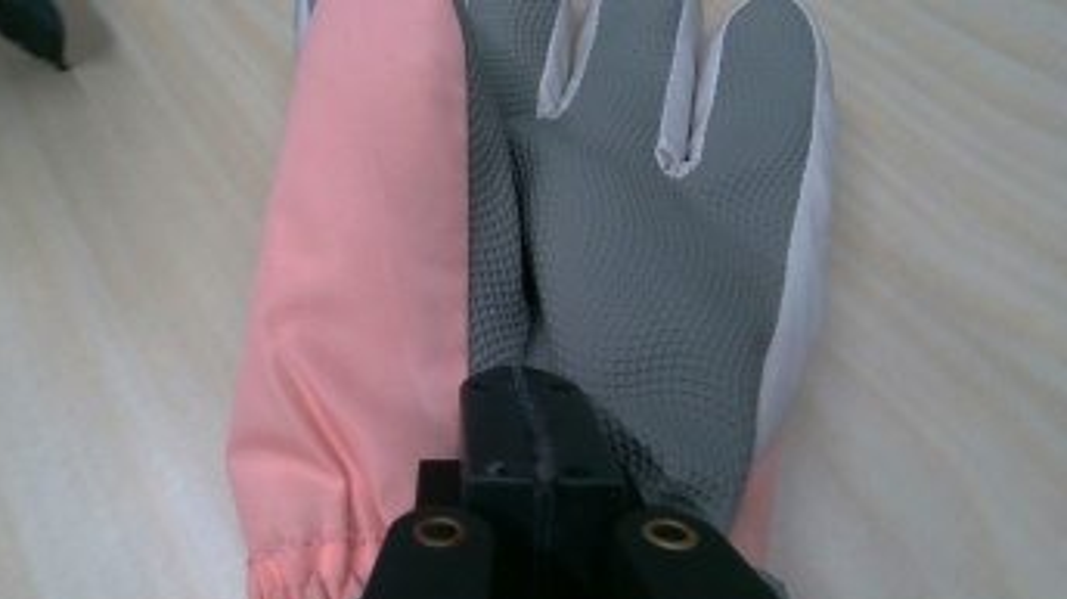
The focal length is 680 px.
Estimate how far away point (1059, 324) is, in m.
0.132
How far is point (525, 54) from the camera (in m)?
0.163
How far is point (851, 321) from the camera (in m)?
0.138
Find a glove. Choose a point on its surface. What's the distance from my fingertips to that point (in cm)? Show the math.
Where the fingertips would meet: pixel (498, 411), depth: about 11.2 cm
Glove: pixel (649, 159), depth: about 14.2 cm
Forward = object depth - fingertip depth = 14.2 - 11.2 = 3.0 cm
Right of the fingertips: about 3.4 cm
Down from the fingertips: about -5.1 cm
Total distance = sqrt(forward^2 + right^2 + down^2) = sqrt(3.0^2 + 3.4^2 + (-5.1)^2) = 6.8 cm
